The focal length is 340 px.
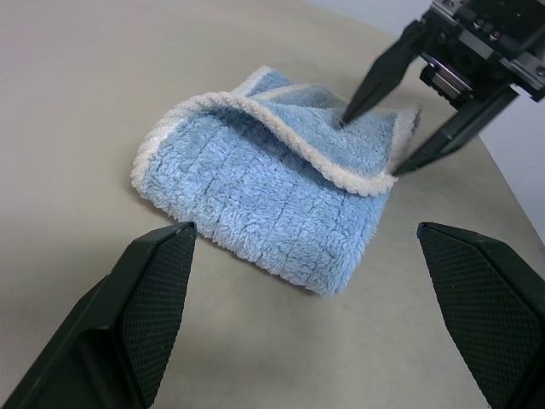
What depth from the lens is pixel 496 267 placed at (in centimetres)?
6.9

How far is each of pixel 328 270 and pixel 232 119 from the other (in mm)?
91

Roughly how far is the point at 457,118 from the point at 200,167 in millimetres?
140

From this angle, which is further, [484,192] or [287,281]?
[484,192]

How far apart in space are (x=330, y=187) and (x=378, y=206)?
28 millimetres

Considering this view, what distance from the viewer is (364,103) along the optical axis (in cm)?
19.0

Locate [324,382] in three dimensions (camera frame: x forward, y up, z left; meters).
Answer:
(0.127, -0.067, -0.020)

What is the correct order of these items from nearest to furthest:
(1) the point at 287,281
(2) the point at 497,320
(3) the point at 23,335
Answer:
(2) the point at 497,320 → (3) the point at 23,335 → (1) the point at 287,281

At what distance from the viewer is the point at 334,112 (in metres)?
0.209

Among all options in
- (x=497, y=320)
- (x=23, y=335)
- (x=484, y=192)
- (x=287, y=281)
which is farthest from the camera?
(x=484, y=192)

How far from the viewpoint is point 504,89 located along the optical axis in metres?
0.174

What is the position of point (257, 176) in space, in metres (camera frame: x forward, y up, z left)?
(0.165, 0.014, 0.008)

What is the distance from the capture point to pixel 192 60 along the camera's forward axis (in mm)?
265

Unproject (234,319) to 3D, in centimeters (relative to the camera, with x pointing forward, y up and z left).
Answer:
(13.2, -4.5, 1.5)

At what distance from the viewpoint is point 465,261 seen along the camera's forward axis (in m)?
0.079

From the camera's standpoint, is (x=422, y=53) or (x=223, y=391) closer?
(x=223, y=391)

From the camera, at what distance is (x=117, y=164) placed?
0.543 feet

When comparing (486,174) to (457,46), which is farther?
(486,174)

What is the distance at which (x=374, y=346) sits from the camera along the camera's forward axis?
141mm

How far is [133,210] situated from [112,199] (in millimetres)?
11

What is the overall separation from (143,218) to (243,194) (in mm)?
46

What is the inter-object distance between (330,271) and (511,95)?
135mm

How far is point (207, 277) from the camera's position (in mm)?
143
